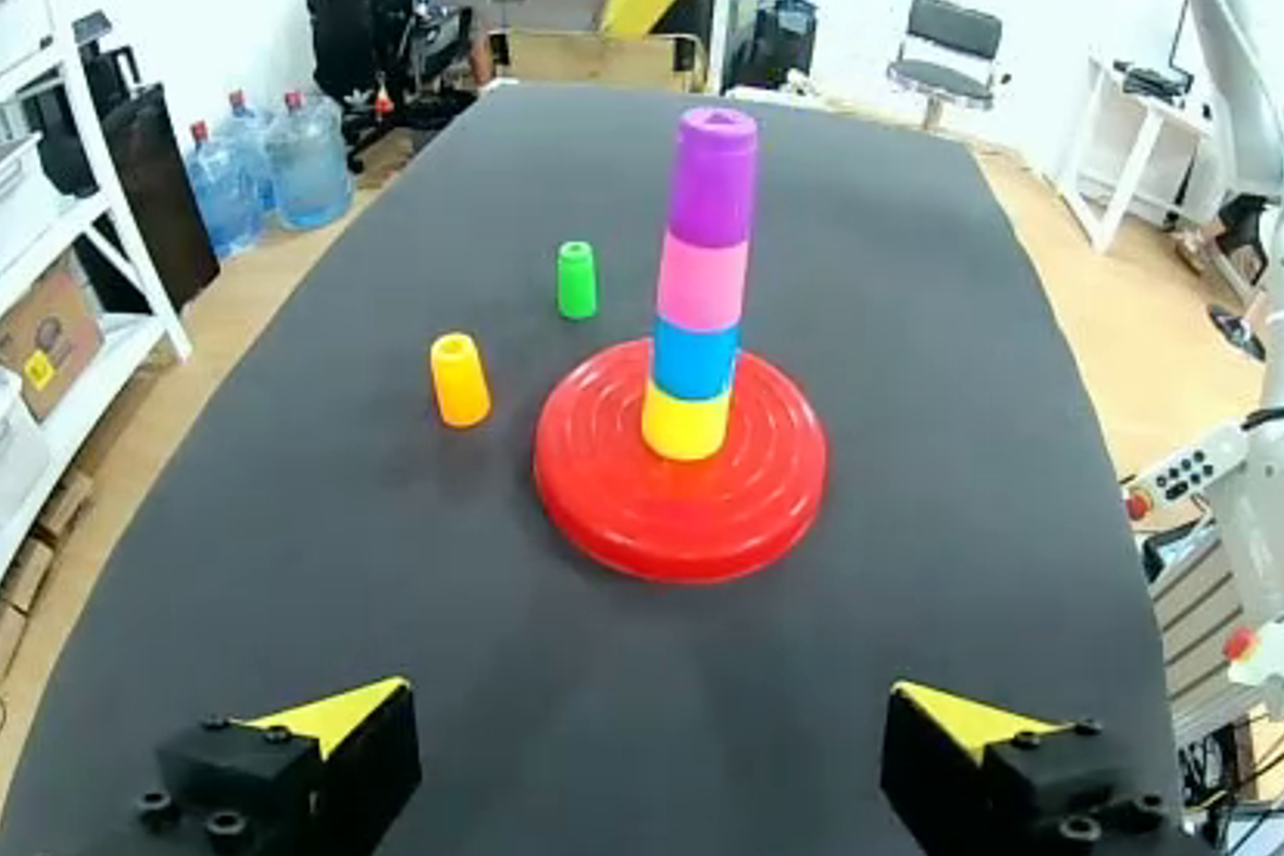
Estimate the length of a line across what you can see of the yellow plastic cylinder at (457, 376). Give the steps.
Physical span ≈ 6.0 cm
Edges: (449, 333), (468, 427)
Span in the image = √((468 - 449)² + (427 - 333)²) = 96 px
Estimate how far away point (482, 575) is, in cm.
33.8
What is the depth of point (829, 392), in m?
0.44
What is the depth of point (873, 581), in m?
0.34
